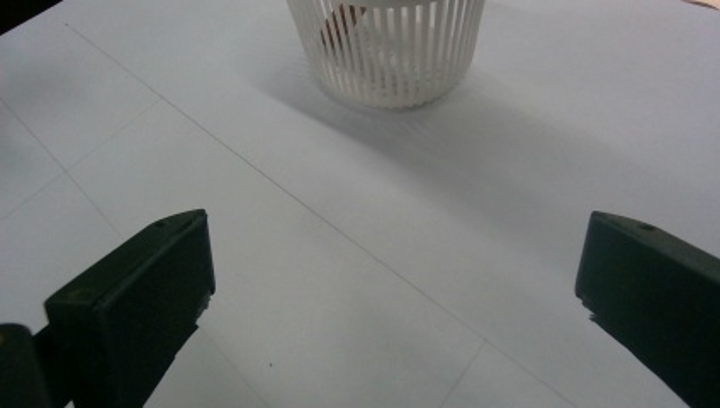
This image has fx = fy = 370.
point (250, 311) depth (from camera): 205 millimeters
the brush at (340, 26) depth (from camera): 212 millimeters
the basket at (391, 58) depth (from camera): 222 millimeters
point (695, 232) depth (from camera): 192 millimeters
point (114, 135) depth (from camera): 295 millimeters
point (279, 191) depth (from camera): 244 millimeters
